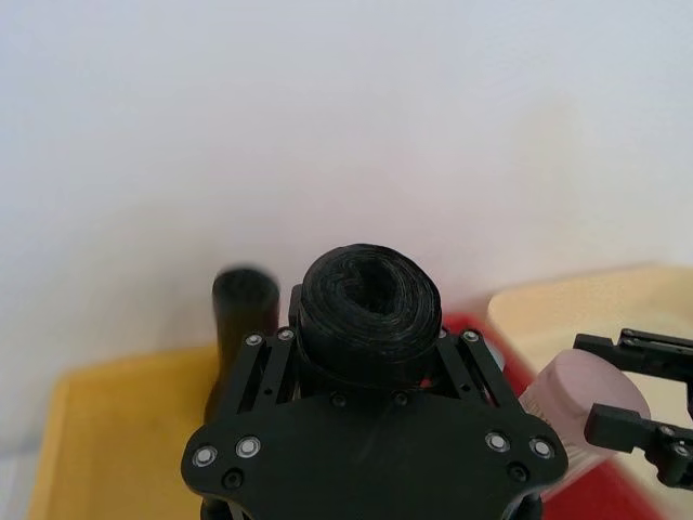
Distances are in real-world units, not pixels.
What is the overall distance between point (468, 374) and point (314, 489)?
6.6 cm

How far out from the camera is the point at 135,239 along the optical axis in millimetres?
301

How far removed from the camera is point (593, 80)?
35.0 centimetres

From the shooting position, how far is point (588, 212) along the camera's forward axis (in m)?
0.444

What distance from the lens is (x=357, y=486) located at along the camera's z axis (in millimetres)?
101

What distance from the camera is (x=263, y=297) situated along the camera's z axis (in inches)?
11.21

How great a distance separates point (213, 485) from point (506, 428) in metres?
0.076

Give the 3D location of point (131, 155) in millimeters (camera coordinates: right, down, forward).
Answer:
(-135, -67, 267)

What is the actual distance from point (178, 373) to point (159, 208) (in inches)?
5.80

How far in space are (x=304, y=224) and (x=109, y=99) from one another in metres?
0.153

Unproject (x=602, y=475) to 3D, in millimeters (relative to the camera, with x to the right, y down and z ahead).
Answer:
(186, 154, 305)

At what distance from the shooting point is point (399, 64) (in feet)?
0.928

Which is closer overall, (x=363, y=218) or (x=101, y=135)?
(x=101, y=135)

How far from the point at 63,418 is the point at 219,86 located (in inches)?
10.09

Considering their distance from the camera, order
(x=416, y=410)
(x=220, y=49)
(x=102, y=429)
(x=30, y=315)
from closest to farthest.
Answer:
(x=416, y=410)
(x=220, y=49)
(x=30, y=315)
(x=102, y=429)

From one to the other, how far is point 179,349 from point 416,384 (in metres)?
0.286

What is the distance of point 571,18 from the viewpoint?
31.1cm

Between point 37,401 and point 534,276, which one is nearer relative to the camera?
point 37,401

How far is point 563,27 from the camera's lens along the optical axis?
312mm

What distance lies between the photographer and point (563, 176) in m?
0.400

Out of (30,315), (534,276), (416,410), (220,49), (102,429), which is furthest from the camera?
(534,276)

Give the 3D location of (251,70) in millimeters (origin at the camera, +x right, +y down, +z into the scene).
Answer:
(-57, -115, 256)

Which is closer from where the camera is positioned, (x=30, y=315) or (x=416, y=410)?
(x=416, y=410)
